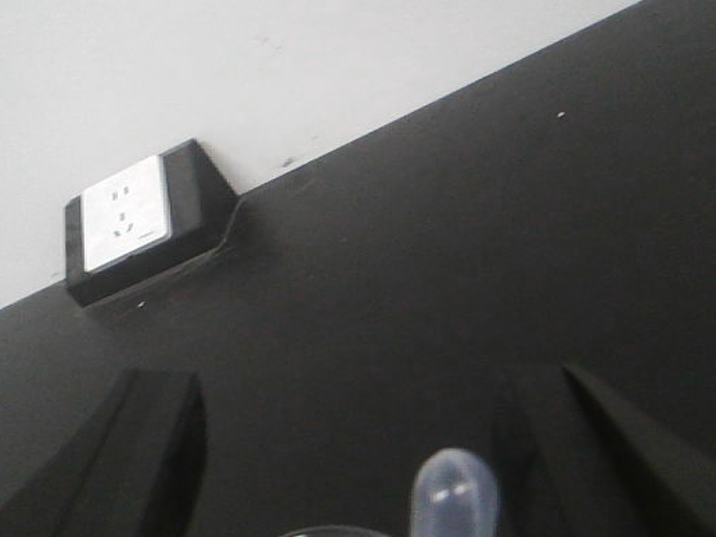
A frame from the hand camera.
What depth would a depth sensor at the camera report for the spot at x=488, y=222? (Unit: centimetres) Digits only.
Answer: 37.9
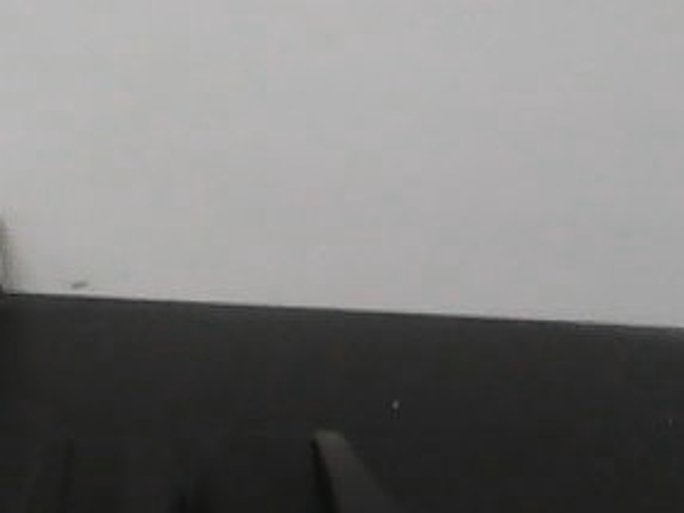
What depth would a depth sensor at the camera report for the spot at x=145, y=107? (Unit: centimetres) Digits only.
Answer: 77.5
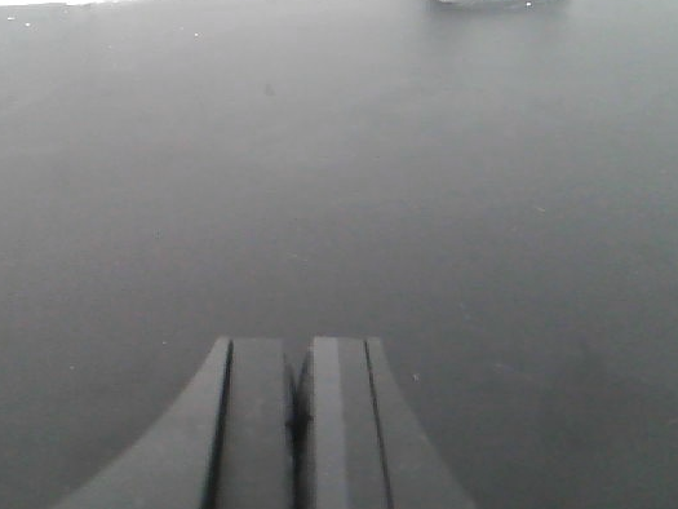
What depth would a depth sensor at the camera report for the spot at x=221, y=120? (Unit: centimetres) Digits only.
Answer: 51.9
